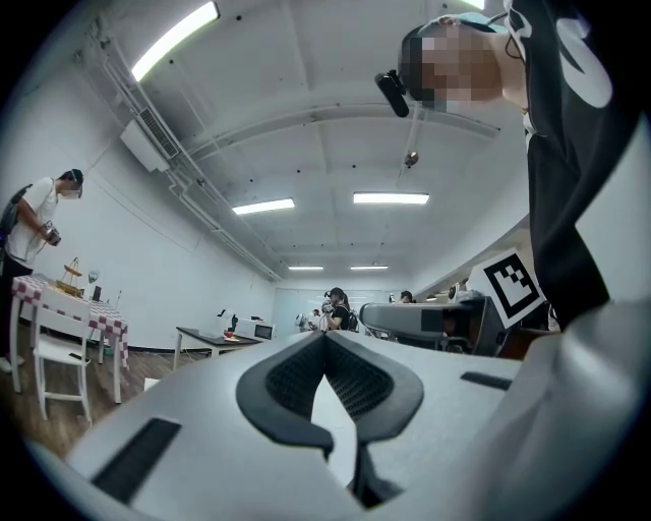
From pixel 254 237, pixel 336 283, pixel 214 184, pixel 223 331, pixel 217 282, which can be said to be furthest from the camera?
pixel 336 283

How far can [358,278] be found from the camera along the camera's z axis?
563.2 centimetres

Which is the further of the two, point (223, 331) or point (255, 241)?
point (255, 241)

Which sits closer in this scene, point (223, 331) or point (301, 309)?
point (223, 331)

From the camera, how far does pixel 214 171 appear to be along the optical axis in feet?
8.163

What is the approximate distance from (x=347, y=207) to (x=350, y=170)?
1012mm

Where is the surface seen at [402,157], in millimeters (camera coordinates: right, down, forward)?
(1362, -1754, 2194)

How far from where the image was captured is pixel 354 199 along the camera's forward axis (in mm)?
2186

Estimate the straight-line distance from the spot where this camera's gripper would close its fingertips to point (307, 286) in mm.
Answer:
5802

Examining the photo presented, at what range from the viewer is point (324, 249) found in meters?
5.448

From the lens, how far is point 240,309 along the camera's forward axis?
430.2 centimetres

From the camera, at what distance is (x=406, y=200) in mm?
2093

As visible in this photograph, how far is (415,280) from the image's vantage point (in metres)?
5.025

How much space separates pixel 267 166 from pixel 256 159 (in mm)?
234

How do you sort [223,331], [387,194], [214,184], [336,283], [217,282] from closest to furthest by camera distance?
[223,331]
[387,194]
[214,184]
[217,282]
[336,283]

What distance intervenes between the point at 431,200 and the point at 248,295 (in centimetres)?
593.1

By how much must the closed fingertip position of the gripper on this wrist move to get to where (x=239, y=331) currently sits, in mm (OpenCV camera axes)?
(-1186, 973, 1754)

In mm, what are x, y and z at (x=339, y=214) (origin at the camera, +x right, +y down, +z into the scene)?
(392, -1113, 3759)

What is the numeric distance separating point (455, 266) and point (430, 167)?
7.410 ft

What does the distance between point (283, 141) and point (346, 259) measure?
4.586 meters

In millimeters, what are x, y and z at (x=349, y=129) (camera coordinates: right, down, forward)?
(386, -1933, 1881)

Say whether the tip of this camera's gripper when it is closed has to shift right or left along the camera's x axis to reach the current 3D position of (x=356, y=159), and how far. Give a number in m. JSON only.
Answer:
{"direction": "right", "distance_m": 0.564}

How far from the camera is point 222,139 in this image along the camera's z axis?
1823 millimetres

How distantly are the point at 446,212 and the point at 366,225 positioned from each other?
2152mm

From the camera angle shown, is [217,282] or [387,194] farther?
[217,282]

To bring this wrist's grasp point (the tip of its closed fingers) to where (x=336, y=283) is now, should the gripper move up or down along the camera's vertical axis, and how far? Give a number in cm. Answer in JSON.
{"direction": "down", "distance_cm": 90.0}

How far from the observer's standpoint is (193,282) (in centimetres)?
272.4
